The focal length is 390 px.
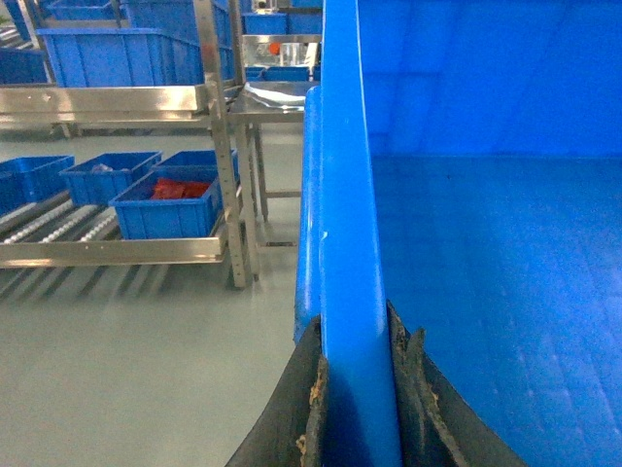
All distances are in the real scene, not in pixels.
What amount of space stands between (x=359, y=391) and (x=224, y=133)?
1.384 metres

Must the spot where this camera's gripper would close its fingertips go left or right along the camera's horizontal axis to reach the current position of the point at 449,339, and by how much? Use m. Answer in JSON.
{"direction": "right", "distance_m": 0.072}

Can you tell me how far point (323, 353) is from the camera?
0.262ft

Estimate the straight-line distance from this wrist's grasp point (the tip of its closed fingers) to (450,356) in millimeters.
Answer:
164

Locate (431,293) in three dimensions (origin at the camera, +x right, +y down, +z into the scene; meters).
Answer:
(0.074, 0.035, 0.264)

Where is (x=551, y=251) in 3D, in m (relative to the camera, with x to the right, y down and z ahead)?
(0.168, 0.007, 0.286)

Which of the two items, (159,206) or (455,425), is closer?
(455,425)

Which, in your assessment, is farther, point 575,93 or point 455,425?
point 575,93

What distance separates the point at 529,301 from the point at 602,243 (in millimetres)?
83

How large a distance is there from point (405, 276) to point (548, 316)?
0.096 meters

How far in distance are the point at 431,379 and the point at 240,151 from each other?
1472 millimetres

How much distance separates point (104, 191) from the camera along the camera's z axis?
73.50 inches

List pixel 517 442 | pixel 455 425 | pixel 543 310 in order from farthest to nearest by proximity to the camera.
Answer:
pixel 543 310 > pixel 517 442 > pixel 455 425

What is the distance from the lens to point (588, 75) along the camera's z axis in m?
0.259

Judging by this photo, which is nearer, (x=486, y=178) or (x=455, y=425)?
(x=455, y=425)

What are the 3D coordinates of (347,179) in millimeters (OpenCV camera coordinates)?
(8, -18, 112)

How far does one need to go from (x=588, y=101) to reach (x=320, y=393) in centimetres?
31.3

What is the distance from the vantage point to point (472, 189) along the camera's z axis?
1.028 feet

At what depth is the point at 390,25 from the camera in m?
0.226

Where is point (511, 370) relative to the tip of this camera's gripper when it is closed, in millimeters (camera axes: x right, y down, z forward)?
(106, 55, 137)

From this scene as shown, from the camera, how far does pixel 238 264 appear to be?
1.674 m

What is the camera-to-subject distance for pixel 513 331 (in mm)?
252

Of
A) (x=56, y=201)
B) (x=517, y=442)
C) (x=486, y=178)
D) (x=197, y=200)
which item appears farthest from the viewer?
(x=56, y=201)

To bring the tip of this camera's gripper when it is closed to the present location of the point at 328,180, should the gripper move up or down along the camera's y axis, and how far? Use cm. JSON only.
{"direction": "up", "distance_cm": 4.0}

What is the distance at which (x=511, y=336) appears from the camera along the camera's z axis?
0.819 feet

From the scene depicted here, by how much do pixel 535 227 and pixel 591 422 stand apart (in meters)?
0.137

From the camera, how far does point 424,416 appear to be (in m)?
0.067
